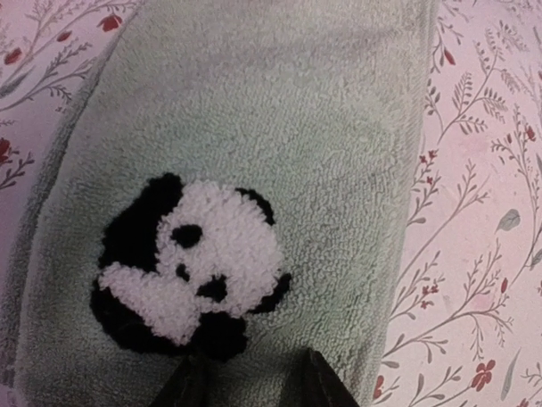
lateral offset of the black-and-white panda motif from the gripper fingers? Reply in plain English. Compared with the fingertips, the black-and-white panda motif sits off to the side by 19 mm to the left.
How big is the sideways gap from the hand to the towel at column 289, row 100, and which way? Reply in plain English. The TCP must translate sideways to align with the towel at column 289, row 100, by 12 mm to the right.
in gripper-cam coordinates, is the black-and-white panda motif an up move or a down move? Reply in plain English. Per the wrist feed, pointing the jaws at the black-and-white panda motif needs a move up.
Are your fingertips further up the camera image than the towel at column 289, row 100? No.
